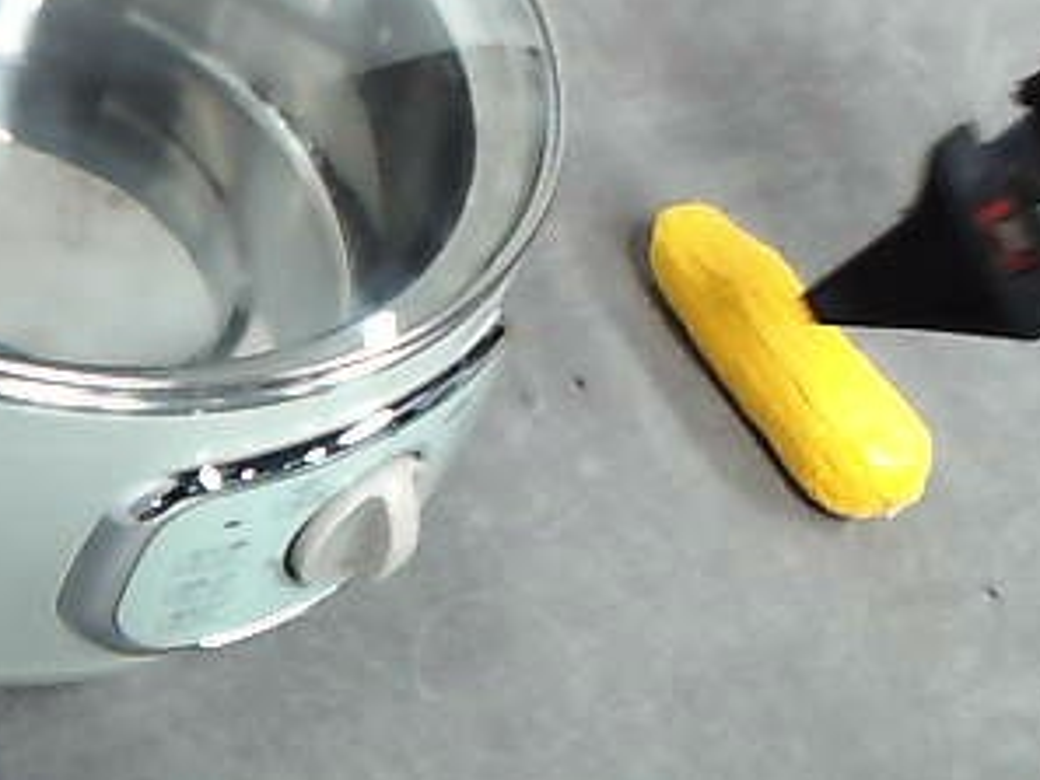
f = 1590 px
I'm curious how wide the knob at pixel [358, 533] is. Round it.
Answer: 3 centimeters
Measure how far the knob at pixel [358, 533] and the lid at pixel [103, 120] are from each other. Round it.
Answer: 17 centimeters
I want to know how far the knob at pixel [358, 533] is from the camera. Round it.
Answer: 35 centimeters
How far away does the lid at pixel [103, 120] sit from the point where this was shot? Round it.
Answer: 45 centimeters
